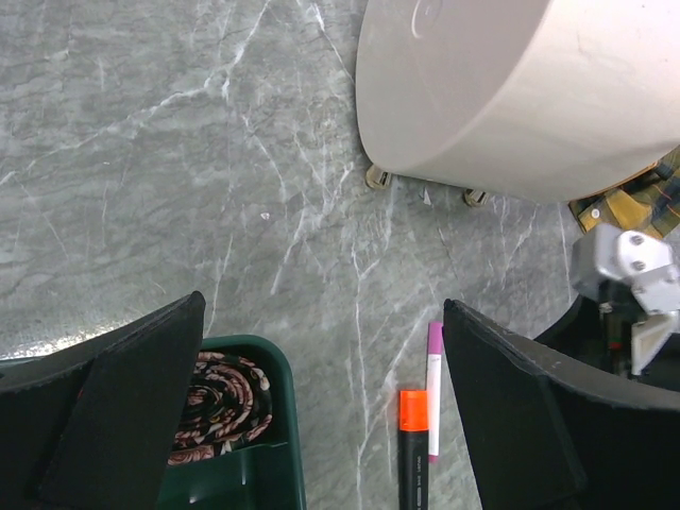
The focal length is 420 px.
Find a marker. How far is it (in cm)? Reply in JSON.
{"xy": [414, 432], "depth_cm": 34.8}
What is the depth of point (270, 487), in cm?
26.8
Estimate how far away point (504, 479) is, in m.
0.095
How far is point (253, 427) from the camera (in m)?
0.244
